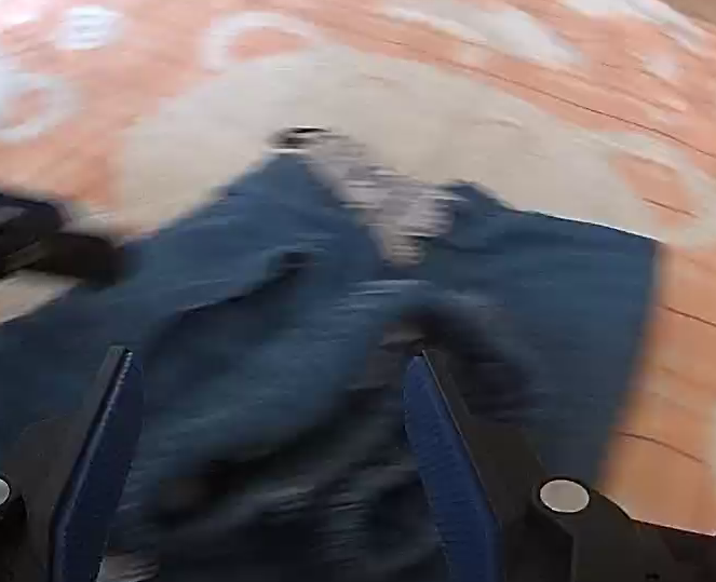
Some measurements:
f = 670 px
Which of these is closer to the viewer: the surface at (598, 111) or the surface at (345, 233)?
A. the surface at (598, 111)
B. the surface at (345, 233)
B. the surface at (345, 233)
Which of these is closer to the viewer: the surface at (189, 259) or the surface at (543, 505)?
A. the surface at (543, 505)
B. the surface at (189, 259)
A. the surface at (543, 505)
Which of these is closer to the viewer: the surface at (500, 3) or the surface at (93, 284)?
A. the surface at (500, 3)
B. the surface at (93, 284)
B. the surface at (93, 284)
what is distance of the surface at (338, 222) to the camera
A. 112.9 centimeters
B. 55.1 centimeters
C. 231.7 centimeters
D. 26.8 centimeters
D. 26.8 centimeters
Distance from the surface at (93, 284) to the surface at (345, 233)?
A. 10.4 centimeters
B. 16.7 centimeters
A. 10.4 centimeters
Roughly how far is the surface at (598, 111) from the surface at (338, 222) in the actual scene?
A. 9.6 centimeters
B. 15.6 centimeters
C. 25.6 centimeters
C. 25.6 centimeters
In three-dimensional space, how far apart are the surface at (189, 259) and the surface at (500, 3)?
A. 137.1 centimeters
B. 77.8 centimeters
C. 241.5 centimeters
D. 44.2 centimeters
D. 44.2 centimeters
